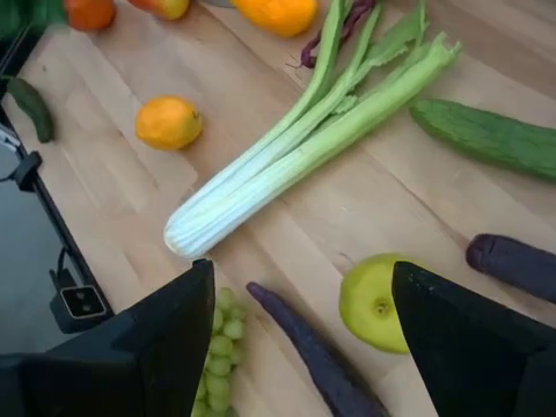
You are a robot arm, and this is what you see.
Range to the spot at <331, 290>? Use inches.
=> 13.2 in
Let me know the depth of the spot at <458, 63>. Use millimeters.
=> 315 mm
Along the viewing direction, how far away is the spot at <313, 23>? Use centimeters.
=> 37.9 cm
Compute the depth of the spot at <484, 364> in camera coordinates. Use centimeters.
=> 6.8 cm
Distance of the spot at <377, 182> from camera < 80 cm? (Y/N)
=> Y
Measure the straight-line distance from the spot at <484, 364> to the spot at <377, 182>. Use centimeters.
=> 27.2 cm
